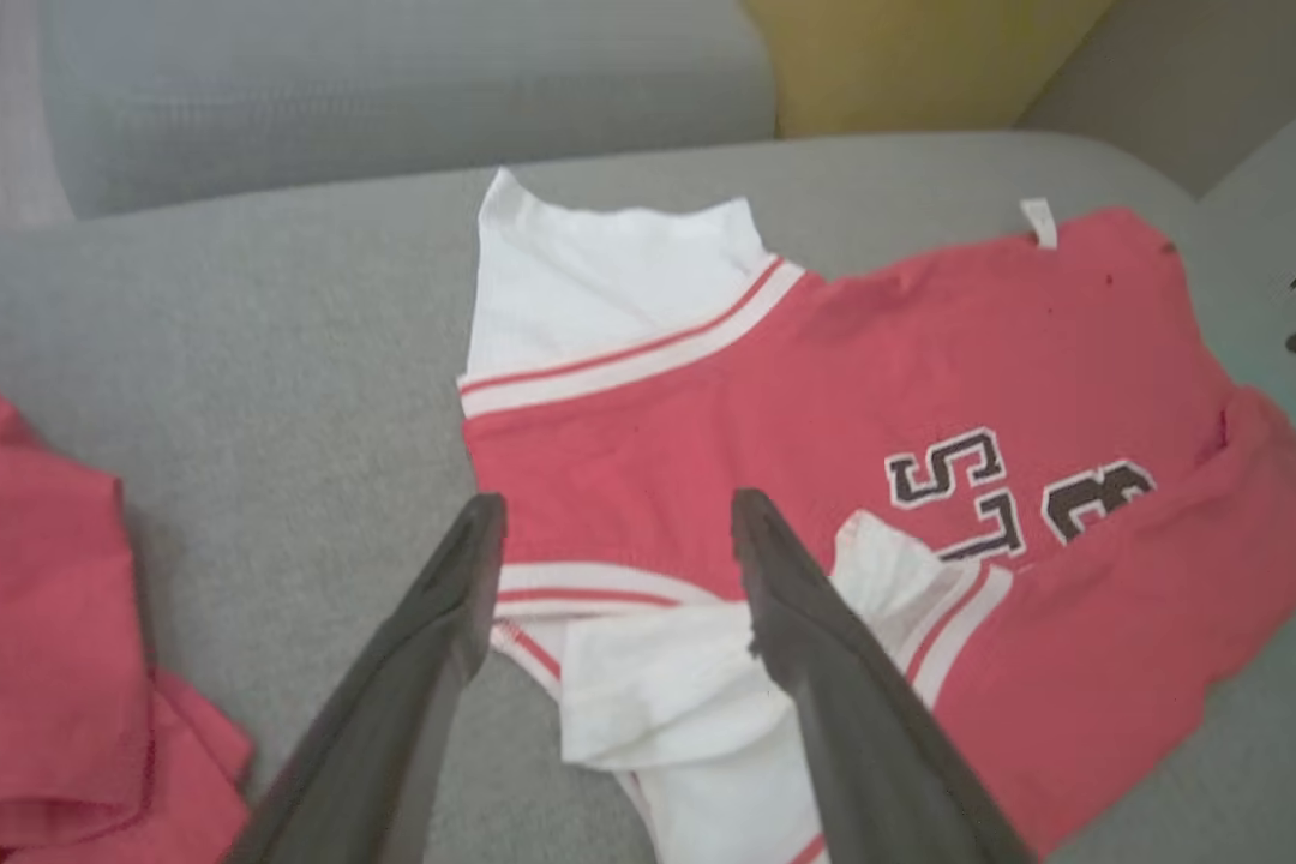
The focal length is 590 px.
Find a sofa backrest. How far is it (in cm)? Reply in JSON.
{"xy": [388, 84], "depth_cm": 37.2}
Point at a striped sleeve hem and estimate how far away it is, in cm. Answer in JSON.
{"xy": [579, 588], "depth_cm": 17.9}
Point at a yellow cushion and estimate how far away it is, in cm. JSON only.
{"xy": [904, 60], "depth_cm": 50.3}
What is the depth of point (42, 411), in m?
0.182
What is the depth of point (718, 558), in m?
0.197
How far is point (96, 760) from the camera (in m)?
0.120
